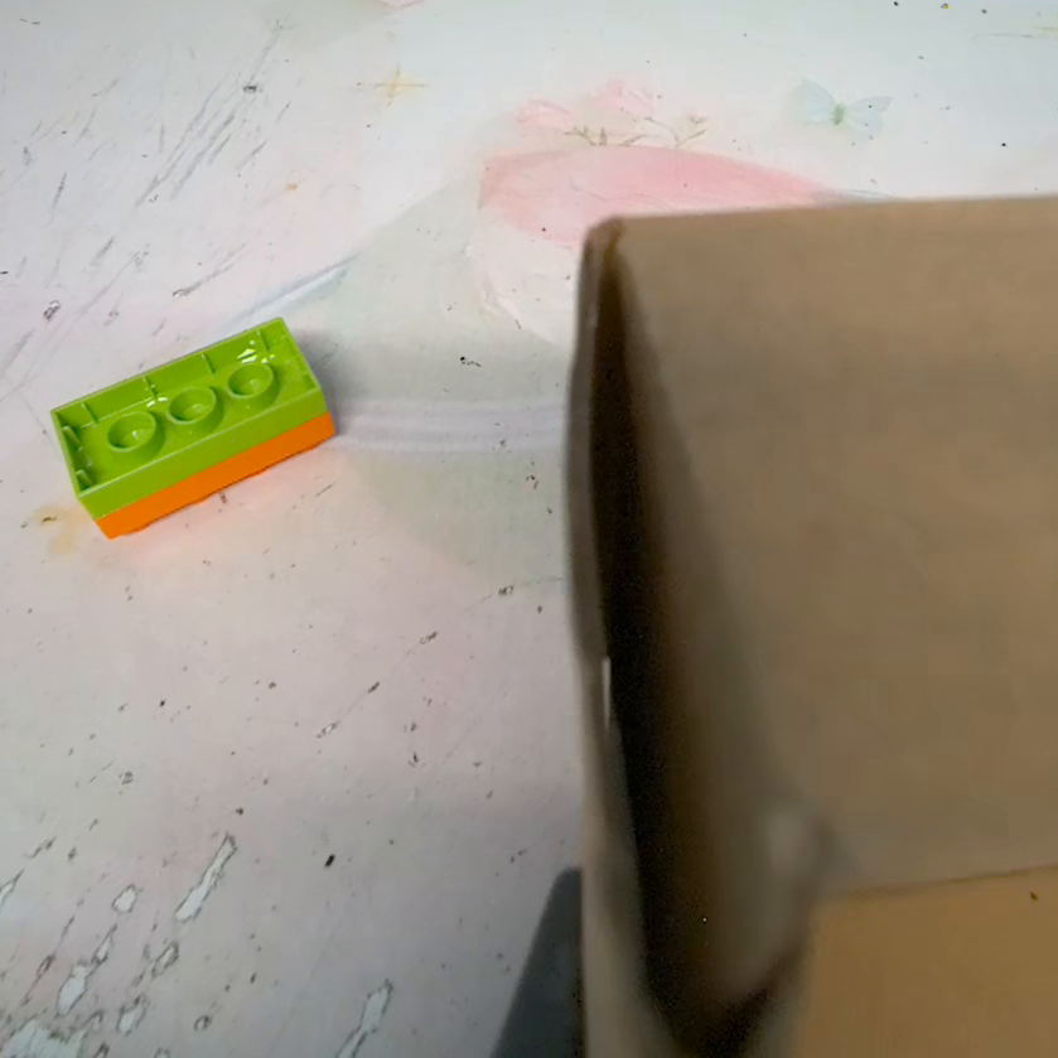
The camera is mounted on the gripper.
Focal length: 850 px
**Would the green-and-orange toy brick at (212, 418) turn out too wide for fingers spreading to 3 inches?**
Nope.

**How do I get the orange underside at (120, 522) to the location of the green-and-orange toy brick at (212, 418)? Answer in camera directions: left/right, up/down, forward/back. In inches, please.**
0.8 inches to the right; 1.0 inches up; 0.3 inches forward.

